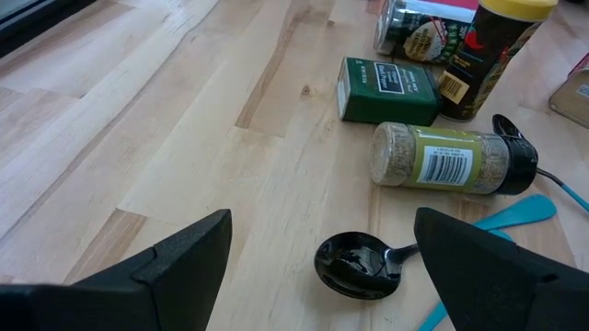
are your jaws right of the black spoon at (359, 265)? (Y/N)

N

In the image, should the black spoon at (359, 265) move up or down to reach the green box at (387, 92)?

up

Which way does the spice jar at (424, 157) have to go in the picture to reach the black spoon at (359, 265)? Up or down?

down

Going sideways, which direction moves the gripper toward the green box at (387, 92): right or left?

right

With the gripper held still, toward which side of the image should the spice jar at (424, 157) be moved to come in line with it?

left

